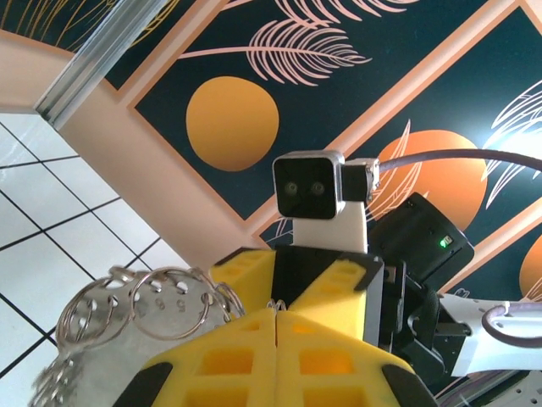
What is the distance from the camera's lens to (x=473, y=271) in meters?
0.69

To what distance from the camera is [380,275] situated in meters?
0.17

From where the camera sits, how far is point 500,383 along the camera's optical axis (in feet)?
1.94

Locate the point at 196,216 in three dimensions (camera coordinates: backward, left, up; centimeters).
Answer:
(-68.4, 14.8, -2.3)

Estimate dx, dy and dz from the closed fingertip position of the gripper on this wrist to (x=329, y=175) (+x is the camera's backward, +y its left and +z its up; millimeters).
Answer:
(-109, -35, 52)

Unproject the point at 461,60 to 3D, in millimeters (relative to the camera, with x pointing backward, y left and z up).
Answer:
(-587, -341, 256)

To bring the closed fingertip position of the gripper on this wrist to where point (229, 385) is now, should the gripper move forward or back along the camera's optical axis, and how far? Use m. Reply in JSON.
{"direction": "back", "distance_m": 0.035}

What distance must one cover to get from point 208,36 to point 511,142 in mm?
592

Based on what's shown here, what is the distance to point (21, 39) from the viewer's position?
47.4cm

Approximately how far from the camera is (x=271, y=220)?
0.68 m

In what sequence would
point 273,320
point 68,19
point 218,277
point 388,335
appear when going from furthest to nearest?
point 68,19
point 388,335
point 218,277
point 273,320

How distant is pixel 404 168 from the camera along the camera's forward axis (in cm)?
64.1

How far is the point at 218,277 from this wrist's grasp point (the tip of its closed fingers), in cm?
7.6

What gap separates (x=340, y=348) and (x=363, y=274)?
9.5 centimetres

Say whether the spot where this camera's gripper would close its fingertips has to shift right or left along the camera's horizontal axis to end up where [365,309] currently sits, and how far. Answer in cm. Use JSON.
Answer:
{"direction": "right", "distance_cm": 4.0}

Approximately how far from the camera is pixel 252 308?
0.18m

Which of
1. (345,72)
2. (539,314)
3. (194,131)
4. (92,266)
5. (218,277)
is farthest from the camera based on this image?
(194,131)

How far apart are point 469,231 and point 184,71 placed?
0.64m

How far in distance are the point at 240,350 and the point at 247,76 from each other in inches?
24.07

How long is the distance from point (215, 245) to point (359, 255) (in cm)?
53.8

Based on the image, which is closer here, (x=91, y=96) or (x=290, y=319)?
(x=290, y=319)

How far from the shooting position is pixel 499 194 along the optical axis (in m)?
0.64

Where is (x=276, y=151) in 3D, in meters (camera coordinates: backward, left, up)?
(-0.650, -0.014, 0.105)

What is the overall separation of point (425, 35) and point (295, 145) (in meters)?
0.29

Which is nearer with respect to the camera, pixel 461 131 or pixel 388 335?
pixel 388 335

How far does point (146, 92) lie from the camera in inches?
25.10

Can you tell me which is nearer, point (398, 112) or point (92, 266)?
point (92, 266)
